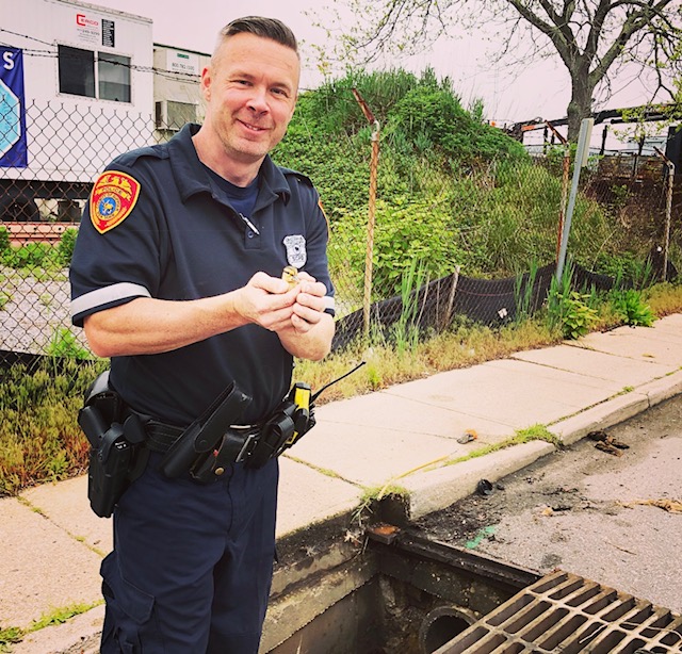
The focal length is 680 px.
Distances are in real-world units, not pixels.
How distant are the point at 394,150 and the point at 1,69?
25.1ft

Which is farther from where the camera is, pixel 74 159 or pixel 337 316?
pixel 74 159

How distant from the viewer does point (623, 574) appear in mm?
3168

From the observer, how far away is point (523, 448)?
4.46m

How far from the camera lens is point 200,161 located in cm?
185

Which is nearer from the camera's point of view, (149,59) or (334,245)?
(334,245)

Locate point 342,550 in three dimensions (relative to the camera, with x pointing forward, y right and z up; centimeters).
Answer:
(337, 1, -111)

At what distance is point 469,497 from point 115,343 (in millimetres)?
2818

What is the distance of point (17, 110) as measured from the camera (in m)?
12.5

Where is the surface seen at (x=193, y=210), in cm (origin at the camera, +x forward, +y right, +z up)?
(177, -38, 30)

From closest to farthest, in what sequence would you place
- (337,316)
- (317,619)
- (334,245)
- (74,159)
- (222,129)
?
(222,129), (317,619), (337,316), (334,245), (74,159)

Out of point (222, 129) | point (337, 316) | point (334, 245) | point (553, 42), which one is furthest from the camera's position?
point (553, 42)

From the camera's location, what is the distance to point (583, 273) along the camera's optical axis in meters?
9.26

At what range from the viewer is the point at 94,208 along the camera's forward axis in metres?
1.68

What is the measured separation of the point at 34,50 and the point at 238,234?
1306 centimetres

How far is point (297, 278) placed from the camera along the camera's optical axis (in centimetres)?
169

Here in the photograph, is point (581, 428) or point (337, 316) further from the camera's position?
point (337, 316)

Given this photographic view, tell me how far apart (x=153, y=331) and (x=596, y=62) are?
20.0m

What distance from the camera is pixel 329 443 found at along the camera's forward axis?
428cm

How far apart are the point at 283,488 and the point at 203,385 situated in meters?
1.89

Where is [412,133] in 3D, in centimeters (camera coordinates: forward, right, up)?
(1526, 162, 435)

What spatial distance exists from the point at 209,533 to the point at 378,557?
73.1 inches

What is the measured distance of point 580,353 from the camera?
23.8ft
